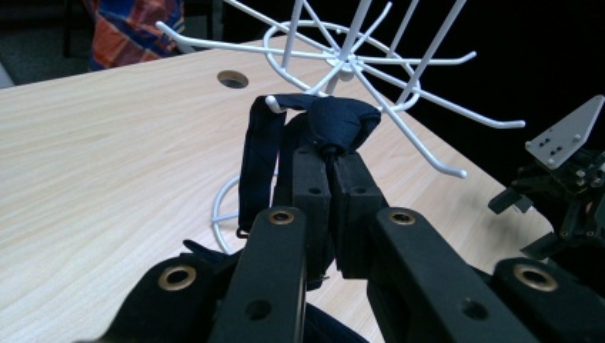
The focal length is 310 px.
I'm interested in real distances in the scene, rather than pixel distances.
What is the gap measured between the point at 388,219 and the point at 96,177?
1.093 ft

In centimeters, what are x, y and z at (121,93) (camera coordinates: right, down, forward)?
(-23.6, -10.2, 40.2)

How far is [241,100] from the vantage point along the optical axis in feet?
1.53

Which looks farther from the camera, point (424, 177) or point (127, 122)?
point (424, 177)

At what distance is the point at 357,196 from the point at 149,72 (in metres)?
0.46

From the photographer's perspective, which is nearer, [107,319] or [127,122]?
[107,319]

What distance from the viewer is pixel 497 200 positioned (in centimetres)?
42.9

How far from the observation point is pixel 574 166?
13.02 inches

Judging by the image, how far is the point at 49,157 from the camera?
313 mm

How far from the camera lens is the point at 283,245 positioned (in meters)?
0.07

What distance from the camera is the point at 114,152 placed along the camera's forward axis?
1.119 feet

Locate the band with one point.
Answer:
(336,122)

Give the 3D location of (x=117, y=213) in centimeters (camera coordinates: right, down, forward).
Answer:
(-17.9, 4.0, 29.7)

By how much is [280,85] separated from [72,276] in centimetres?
38.9

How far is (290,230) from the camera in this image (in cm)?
7.1

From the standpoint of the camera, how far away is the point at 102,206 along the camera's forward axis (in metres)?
0.30

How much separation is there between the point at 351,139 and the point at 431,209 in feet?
1.20

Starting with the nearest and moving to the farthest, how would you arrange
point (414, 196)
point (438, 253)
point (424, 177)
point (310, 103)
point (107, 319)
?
point (438, 253)
point (310, 103)
point (107, 319)
point (414, 196)
point (424, 177)
